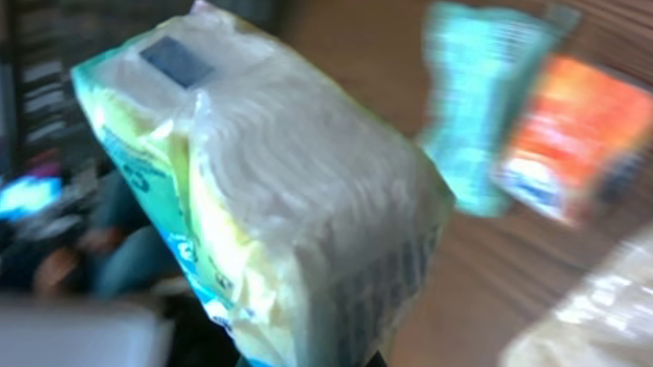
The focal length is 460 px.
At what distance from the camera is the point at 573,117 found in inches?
8.47

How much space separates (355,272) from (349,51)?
0.377 meters

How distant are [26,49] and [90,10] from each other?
6.1 centimetres

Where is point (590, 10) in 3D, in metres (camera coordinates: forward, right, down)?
(0.234, 0.137, -0.090)

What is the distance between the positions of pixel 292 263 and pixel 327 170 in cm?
1.6

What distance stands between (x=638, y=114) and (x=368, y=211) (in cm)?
18.5

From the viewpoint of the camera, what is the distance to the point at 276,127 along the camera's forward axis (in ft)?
0.241

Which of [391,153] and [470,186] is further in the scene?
[470,186]

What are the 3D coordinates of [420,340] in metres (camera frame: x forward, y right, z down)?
(0.350, 0.072, 0.120)

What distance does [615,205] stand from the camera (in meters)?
0.227

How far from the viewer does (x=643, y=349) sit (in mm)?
220

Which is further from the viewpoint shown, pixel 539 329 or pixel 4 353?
pixel 4 353

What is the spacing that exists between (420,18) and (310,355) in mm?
320

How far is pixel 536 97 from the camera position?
23.3cm

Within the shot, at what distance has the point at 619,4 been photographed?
0.222m

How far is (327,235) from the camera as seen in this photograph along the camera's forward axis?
0.064 m

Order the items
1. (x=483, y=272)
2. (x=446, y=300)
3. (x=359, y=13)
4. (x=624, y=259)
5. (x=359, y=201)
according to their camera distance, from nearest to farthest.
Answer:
(x=359, y=201), (x=624, y=259), (x=483, y=272), (x=446, y=300), (x=359, y=13)

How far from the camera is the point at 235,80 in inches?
3.07

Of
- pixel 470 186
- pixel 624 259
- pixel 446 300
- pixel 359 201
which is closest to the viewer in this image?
pixel 359 201

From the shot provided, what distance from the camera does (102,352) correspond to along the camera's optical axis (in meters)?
0.366

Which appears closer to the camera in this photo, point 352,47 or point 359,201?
point 359,201

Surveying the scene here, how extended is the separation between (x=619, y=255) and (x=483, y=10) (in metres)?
0.159

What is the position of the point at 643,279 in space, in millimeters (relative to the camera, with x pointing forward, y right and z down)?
(218, 153, 46)
